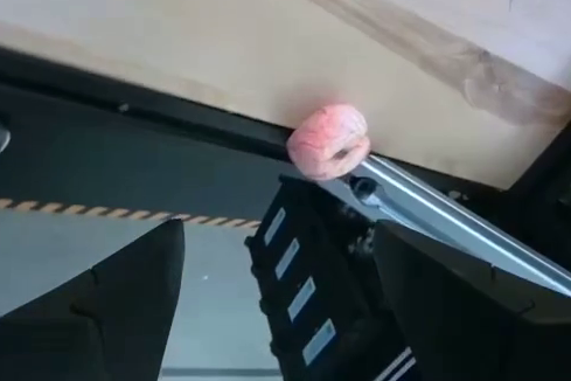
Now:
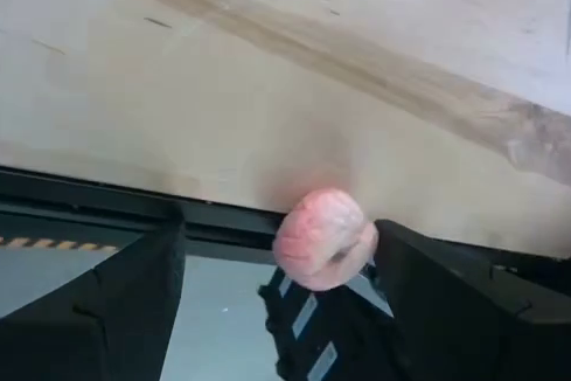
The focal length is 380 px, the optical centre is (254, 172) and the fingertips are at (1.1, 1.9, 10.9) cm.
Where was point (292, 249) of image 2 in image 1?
[310, 140]
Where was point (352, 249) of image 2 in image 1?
[352, 150]
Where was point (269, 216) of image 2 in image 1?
[279, 130]
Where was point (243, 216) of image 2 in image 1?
[258, 128]
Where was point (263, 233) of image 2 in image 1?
[273, 143]
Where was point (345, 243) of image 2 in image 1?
[349, 144]
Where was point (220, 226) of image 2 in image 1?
[238, 133]
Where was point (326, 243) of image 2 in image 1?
[336, 140]
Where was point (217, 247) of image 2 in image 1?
[233, 153]
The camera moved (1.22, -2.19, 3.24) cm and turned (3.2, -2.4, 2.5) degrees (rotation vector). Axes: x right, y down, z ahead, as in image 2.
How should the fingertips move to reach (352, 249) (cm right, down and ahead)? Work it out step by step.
Match in image 1: (352, 150)
Lens distortion: small
Corrected for the turn = (352, 150) rotated by (-3.2, 2.4, -2.5) degrees = (368, 166)
Parallax in y = 166 - 249 = -83 px
Pixels from centre = 166 - 172 = -6 px
Depth = (focal length · move down - pixels from centre · move ahead) / parallax = (380 · (-2.19) - (-6) · 3.24) / (-83) = (-832.2 - (-19.44)) / (-83) = -812.76 / (-83) = 9.8 cm
Right of the camera = (x - centre x) · depth / focal length = (352 - 254) · 9.8 / 380 = 2.5 cm
Down from the camera = (y - centre y) · depth / focal length = (249 - 172) · 9.8 / 380 = 2.0 cm
Offset = (right, down, depth) - fingertips = (2.5, 2.0, 9.8) - (1.1, 1.9, 10.9) = (1.4, 0.1, -1.1) cm
Between the fingers? yes
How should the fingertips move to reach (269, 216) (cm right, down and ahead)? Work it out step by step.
Match in image 1: (279, 130)
Lens distortion: small
Corrected for the turn = (279, 130) rotated by (-3.2, 2.4, -2.5) degrees = (293, 150)
Parallax in y = 150 - 216 = -66 px
Pixels from centre = 150 - 172 = -22 px
Depth = (focal length · move down - pixels from centre · move ahead) / parallax = (380 · (-2.19) - (-22) · 3.24) / (-66) = (-832.2 - (-71.28)) / (-66) = -760.92 / (-66) = 11.5 cm
Right of the camera = (x - centre x) · depth / focal length = (269 - 254) · 11.5 / 380 = 0.5 cm
Down from the camera = (y - centre y) · depth / focal length = (216 - 172) · 11.5 / 380 = 1.3 cm
Offset = (right, down, depth) - fingertips = (0.5, 1.3, 11.5) - (1.1, 1.9, 10.9) = (-0.6, -0.6, 0.6) cm
Between the fingers? maybe
